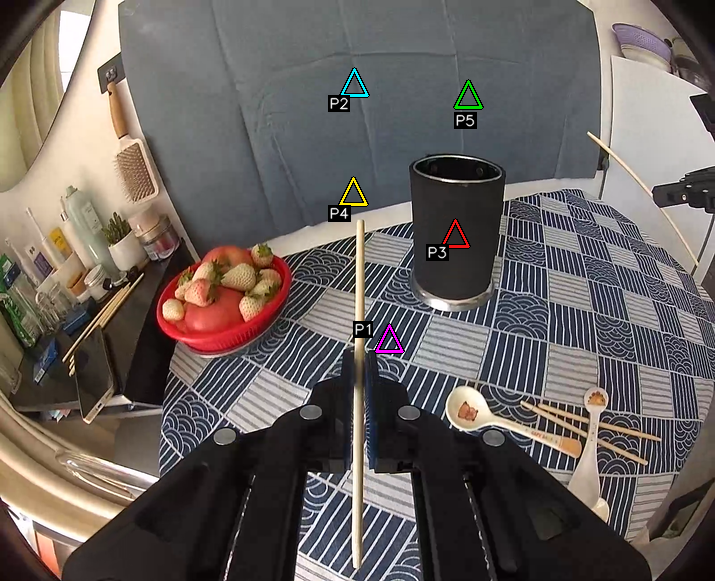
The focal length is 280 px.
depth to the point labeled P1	311 millimetres
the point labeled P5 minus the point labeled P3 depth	145 millimetres
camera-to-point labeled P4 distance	506 millimetres
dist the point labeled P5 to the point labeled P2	233 millimetres
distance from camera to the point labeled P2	366 millimetres
